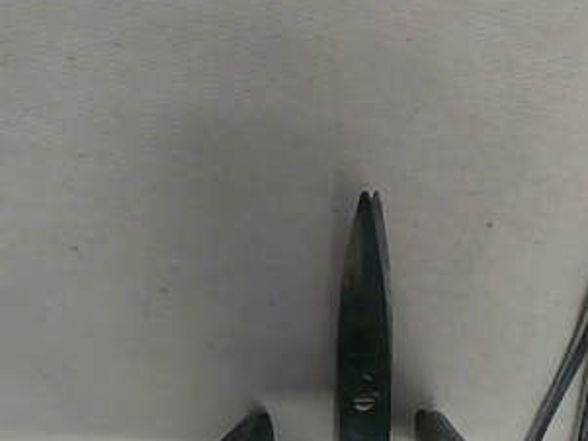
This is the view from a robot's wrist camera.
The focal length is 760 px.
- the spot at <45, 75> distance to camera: 106 millimetres
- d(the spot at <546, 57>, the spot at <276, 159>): 40 millimetres
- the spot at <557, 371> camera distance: 138 millimetres
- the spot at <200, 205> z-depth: 117 millimetres
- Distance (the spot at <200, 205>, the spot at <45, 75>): 27 millimetres
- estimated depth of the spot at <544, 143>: 111 millimetres
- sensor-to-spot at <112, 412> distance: 141 millimetres
